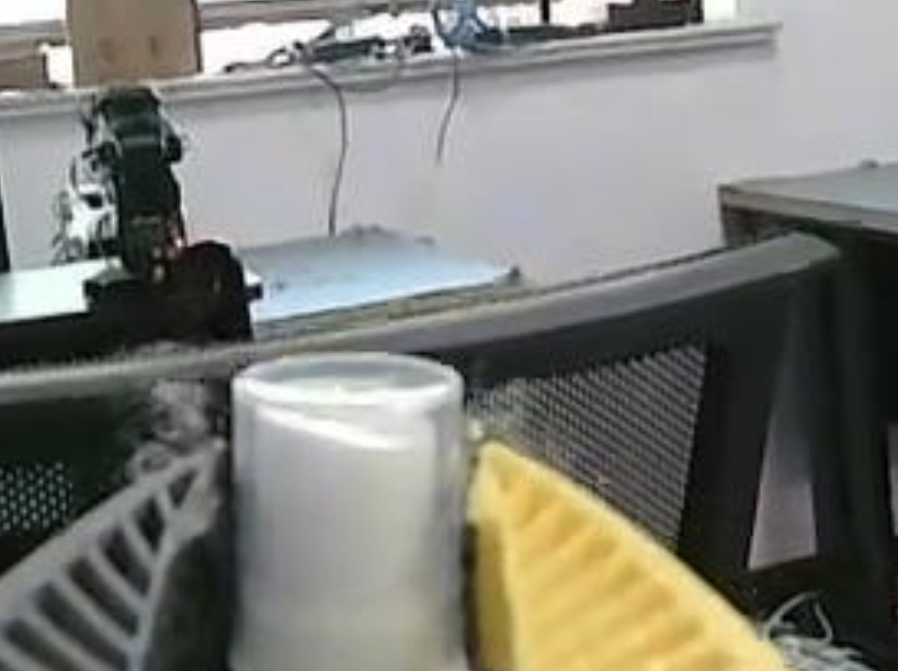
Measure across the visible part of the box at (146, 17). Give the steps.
True span ≈ 15.8 cm
Endpoints: (66, 26), (194, 12)
Span in pixels = sqrt((194 - 66)^2 + (26 - 12)^2) = 129 px
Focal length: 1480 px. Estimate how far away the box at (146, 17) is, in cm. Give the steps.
Distance from the camera = focal length * true span / span in pixels = 1480 * 15.8 / 129 = 181.3 cm
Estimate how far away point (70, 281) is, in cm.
116.7
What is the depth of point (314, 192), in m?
1.926
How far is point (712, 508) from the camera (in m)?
0.560
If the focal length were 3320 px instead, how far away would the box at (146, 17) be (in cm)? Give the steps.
Distance from the camera = focal length * true span / span in pixels = 3320 * 15.8 / 129 = 406.6 cm
